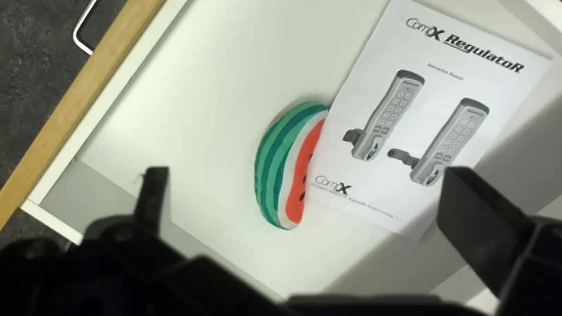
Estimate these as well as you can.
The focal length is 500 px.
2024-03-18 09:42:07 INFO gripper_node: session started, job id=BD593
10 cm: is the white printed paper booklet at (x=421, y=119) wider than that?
Yes

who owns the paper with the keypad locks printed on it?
i can't tell from the photo who owns it.

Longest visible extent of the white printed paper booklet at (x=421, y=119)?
About 21.2 cm

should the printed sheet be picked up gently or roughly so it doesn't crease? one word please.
gently

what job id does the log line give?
the job id is BD593

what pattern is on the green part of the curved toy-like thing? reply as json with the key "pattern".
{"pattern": "stripes"}

